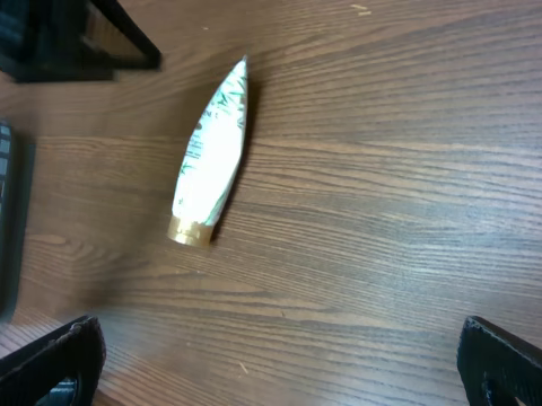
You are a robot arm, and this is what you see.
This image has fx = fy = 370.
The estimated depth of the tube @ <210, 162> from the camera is 39.8 cm.
